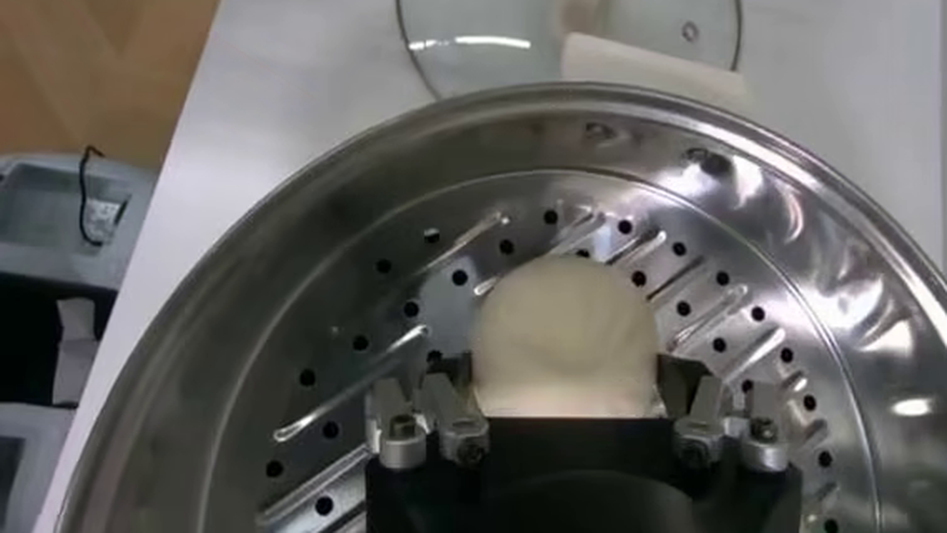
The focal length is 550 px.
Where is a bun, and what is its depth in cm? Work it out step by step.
Pixel: (561, 342)
Endpoints: (471, 336), (656, 336)
Span in the image = 656 - 471 = 185 px
Real span ~ 8.0 cm
Depth = focal length * real span / span in the image = 550 * 8.0 / 185 = 23.8 cm
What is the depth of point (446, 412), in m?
0.157
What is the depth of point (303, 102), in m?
0.400
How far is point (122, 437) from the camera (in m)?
0.156
